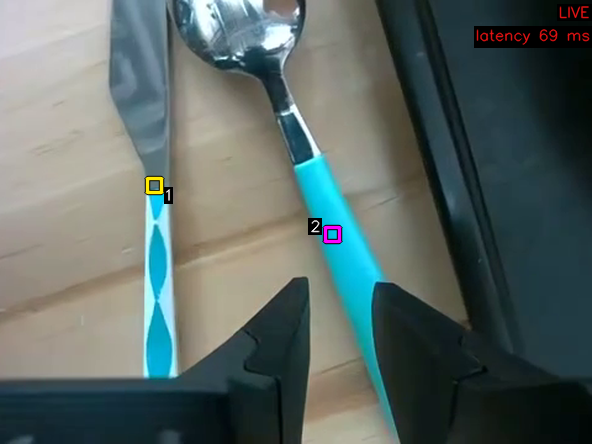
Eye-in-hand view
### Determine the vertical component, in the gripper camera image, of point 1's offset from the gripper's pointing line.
up by 2.4 centimetres

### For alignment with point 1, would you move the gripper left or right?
left

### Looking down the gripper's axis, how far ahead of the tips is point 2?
2.1 centimetres

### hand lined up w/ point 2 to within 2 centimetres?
yes

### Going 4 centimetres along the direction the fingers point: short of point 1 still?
no

